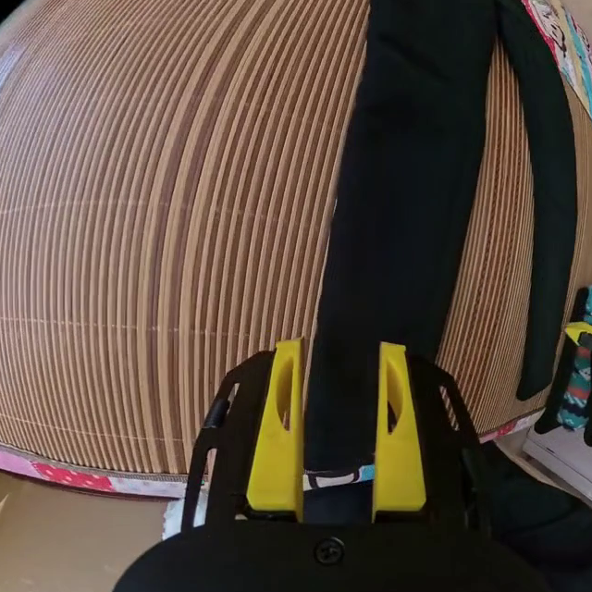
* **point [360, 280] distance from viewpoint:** 232 mm
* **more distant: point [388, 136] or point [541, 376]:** point [541, 376]
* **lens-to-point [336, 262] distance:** 227 mm
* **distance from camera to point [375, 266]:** 234 mm
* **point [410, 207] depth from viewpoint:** 231 mm
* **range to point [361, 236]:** 226 mm
